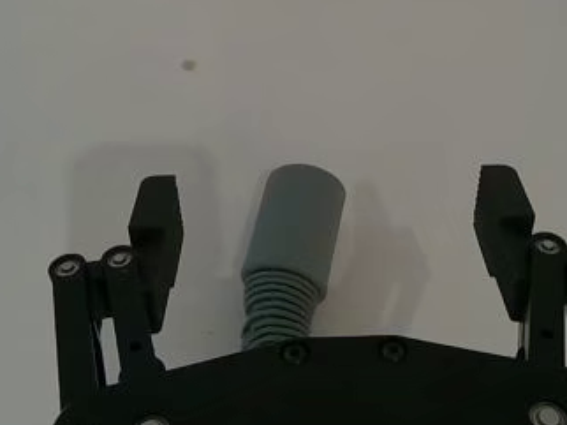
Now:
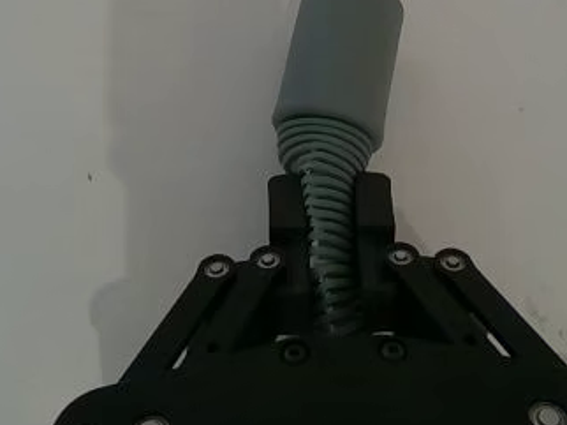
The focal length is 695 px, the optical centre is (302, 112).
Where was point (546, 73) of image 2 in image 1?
[440, 224]
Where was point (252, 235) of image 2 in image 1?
hidden
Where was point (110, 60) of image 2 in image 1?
[90, 228]
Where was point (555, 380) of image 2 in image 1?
on the gripper
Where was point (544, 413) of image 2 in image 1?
on the gripper
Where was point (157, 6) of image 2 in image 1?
[128, 182]
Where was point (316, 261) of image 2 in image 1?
hidden
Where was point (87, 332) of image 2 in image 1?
out of view
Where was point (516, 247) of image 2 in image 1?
hidden
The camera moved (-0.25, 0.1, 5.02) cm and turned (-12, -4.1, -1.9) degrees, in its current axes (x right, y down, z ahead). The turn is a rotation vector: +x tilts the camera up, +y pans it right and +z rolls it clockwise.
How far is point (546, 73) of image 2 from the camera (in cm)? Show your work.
In image 1: (440, 224)
Lens distortion: small
With the camera's turn undone = (440, 224) rotated by (12, 4.1, 1.9) degrees = (489, 83)
Parallax in x = 489 - 546 = -57 px
Pixels from centre = 489 - 302 = 187 px
Depth = (focal length * move right - pixels from centre * move ahead) / parallax = (695 * (-0.25) - 187 * 5.02) / (-57) = (-173.75 - 938.74) / (-57) = -1112.49 / (-57) = 19.5 cm
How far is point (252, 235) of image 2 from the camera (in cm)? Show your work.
In image 1: hidden, so can't triangulate
Depth by eye ≈ 16.9 cm
